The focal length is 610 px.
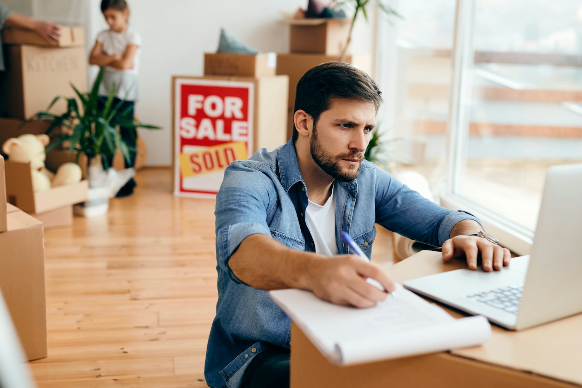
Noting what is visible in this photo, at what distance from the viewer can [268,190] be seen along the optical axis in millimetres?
1240

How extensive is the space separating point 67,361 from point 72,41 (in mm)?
2484

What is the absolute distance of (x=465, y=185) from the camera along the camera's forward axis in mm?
3434

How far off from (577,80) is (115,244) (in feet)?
7.35

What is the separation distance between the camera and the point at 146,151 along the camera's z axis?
4884 millimetres

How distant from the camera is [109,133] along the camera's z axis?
342cm

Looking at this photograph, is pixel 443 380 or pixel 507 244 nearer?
pixel 443 380

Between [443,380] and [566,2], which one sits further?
[566,2]

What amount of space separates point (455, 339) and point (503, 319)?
12 centimetres

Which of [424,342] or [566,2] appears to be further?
[566,2]

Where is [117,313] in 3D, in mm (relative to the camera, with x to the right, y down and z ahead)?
(-611, 424, 2190)

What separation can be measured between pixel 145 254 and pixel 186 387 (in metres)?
1.28

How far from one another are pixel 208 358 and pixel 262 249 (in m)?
0.61

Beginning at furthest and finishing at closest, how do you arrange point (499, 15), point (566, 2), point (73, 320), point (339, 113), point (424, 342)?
point (499, 15) > point (566, 2) > point (73, 320) > point (339, 113) > point (424, 342)

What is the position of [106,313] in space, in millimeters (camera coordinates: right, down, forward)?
(-651, 422, 2190)

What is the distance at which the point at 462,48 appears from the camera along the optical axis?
10.9ft

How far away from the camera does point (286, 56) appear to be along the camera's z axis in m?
4.40

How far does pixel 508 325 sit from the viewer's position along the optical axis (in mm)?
809

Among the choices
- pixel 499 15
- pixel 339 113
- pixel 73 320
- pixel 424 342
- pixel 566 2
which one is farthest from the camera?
pixel 499 15

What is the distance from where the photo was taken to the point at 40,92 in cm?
371

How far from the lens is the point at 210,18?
489cm

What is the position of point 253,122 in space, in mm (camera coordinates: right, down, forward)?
(-237, -449, 3897)

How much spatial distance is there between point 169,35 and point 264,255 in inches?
166
